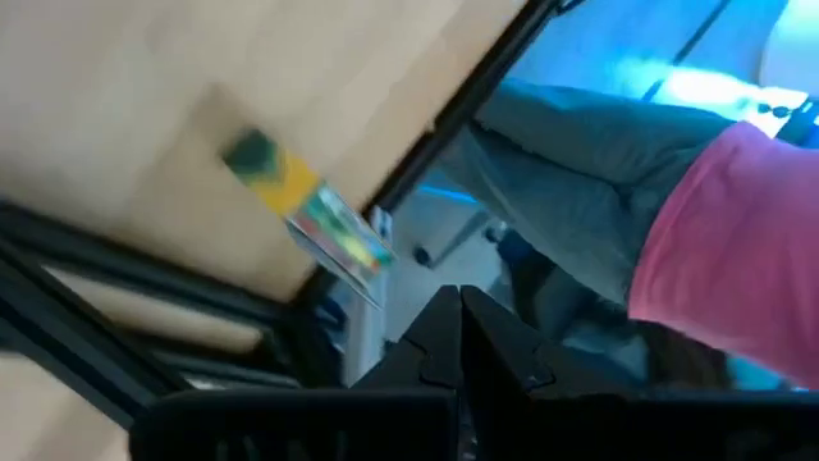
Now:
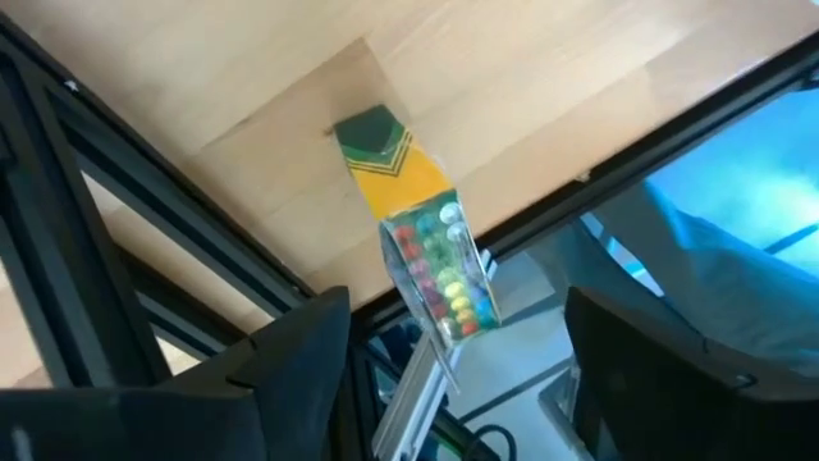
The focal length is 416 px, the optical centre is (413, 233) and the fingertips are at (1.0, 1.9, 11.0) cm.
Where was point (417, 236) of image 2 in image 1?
[312, 219]
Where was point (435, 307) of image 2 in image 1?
[345, 262]
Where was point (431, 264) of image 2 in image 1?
[330, 234]
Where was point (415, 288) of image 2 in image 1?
[326, 255]
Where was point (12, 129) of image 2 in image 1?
out of view
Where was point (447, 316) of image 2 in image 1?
[355, 264]
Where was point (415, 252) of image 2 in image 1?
[316, 231]
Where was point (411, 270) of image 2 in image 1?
[319, 244]
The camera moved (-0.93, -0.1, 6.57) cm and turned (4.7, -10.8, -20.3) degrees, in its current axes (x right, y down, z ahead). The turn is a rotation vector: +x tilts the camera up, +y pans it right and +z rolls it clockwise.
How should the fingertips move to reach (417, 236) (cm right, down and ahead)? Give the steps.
Match in image 1: (312, 219)
Lens distortion: small
Without the rotation = (312, 219) rotated by (-4.7, 10.8, 20.3) degrees = (396, 233)
Shift in x = 396 − 417 = -21 px
Pixels from centre = 396 − 413 = -17 px
Depth = (focal length × move right − pixels from centre × move ahead) ÷ shift = (416 × (-0.93) − (-17) × 6.57) ÷ (-21) = (-386.88 − (-111.69)) ÷ (-21) = -275.19 ÷ (-21) = 13.1 cm
Right of the camera = (x − centre x) × depth ÷ focal length = (417 − 413) × 13.1 ÷ 416 = 0.1 cm
Down from the camera = (y − centre y) × depth ÷ focal length = (236 − 233) × 13.1 ÷ 416 = 0.1 cm
Offset = (right, down, depth) − fingertips = (0.1, 0.1, 13.1) − (1.0, 1.9, 11.0) = (-0.9, -1.8, 2.1) cm
Would closing now pinch that exact spot? no
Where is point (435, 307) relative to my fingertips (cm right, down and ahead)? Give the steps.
Match in image 1: (345, 262)
Lens distortion: small
Without the rotation = (345, 262) rotated by (-4.7, 10.8, 20.3) degrees = (410, 284)
Shift in x = 410 − 435 = -25 px
Pixels from centre = 410 − 413 = -3 px
Depth = (focal length × move right − pixels from centre × move ahead) ÷ shift = (416 × (-0.93) − (-3) × 6.57) ÷ (-25) = (-386.88 − (-19.71)) ÷ (-25) = -367.17 ÷ (-25) = 14.7 cm
Right of the camera = (x − centre x) × depth ÷ focal length = (435 − 413) × 14.7 ÷ 416 = 0.8 cm
Down from the camera = (y − centre y) × depth ÷ focal length = (307 − 233) × 14.7 ÷ 416 = 2.6 cm
Offset = (right, down, depth) − fingertips = (0.8, 2.6, 14.7) − (1.0, 1.9, 11.0) = (-0.2, 0.7, 3.7) cm
Would closing now pinch that exact spot? no
